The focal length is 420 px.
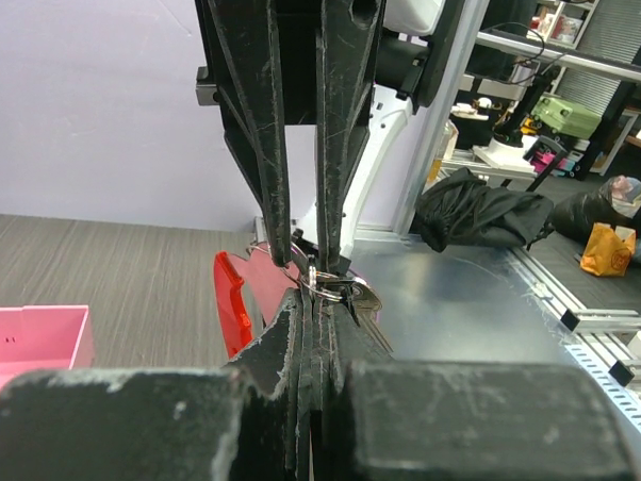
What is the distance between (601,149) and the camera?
352.4 centimetres

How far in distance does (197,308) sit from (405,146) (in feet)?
1.553

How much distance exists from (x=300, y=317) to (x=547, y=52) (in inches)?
35.28

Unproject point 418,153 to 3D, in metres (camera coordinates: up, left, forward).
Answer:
(0.163, -0.185, 0.786)

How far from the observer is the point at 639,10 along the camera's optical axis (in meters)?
2.937

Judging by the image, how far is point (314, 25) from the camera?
0.503ft

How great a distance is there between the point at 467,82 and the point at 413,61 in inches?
17.24

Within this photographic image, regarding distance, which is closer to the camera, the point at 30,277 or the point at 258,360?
the point at 258,360

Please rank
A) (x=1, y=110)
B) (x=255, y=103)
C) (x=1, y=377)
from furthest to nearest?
(x=1, y=110), (x=1, y=377), (x=255, y=103)

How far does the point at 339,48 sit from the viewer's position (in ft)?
0.427

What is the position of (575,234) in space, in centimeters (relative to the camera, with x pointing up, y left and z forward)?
(3.9, -172.7, 279.4)

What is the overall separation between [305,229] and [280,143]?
0.347 m

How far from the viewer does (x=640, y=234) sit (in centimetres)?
255.3

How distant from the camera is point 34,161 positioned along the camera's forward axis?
2.149ft

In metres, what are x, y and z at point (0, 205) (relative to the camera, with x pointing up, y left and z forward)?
(0.056, 0.522, 0.680)

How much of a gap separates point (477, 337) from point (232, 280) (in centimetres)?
52.2

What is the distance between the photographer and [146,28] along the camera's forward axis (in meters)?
0.589

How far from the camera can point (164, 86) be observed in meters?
0.635

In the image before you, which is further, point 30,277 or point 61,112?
point 61,112

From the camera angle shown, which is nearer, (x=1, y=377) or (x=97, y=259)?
(x=1, y=377)

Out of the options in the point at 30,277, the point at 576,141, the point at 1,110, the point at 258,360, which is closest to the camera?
the point at 258,360

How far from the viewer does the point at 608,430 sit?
3.1 cm

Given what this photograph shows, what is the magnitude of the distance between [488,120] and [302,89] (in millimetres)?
1252
